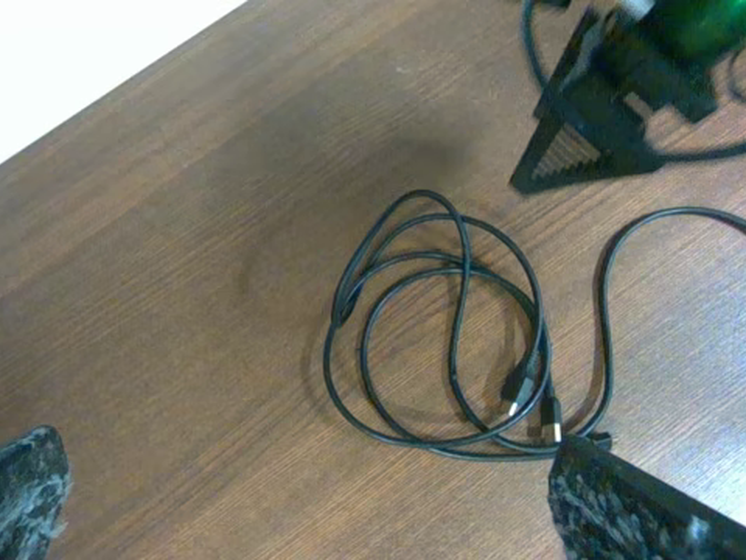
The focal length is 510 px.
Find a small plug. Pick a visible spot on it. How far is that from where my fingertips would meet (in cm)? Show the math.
Where the fingertips would meet: pixel (312, 459), depth ≈ 9.5 cm
Small plug: pixel (550, 403), depth ≈ 38.3 cm
Forward = object depth − fingertip depth = 38.3 − 9.5 = 28.8 cm
Right of the fingertips ≈ 17.8 cm
Down from the fingertips ≈ 6.0 cm
Distance = √(forward² + right² + down²) = √(28.8² + 17.8² + 6.0²) = 34.4 cm
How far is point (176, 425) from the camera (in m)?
0.42
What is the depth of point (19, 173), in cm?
54.1
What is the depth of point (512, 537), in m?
0.36
